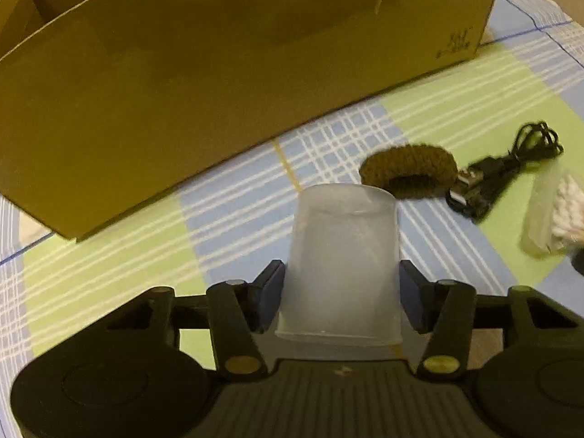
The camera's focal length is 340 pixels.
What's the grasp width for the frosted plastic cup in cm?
4.6 cm.

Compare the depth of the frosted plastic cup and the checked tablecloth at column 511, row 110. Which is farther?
The checked tablecloth.

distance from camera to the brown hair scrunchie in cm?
16.6 cm.

